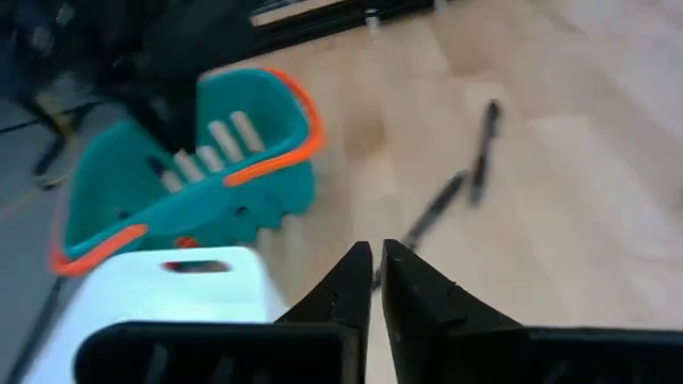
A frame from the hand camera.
1. What is the forward (approach-axis) distance from the jaw tips to the teal basket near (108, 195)?
Around 21.7 cm.
2. If I wanted my jaws lined up with the teal basket, how far would I slide sideways?
Left: 24.2 cm.
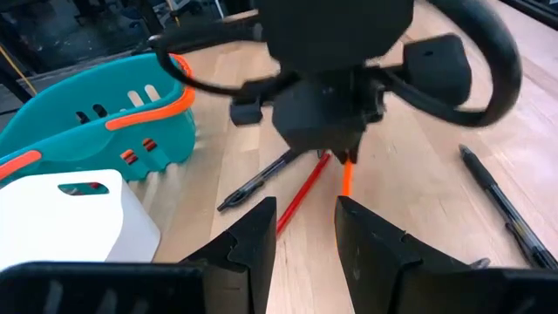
3. What is the forward (approach-axis) distance from the jaw tips to the black pen near (541, 260)?
Around 6.5 cm.
4. If I wanted my jaws lined up with the teal basket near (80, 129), how far would I slide sideways?
Left: 20.6 cm.
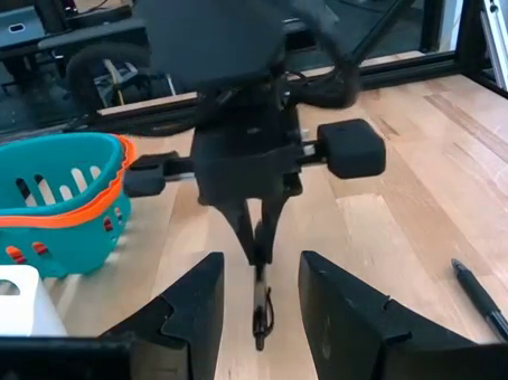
5. What is the forward (approach-axis) distance from the jaw tips to the black rubber grip?
Around 12.6 cm.
6. If I wanted my jaws lined up with the black rubber grip, how far would I slide sideways?
Right: 17.0 cm.
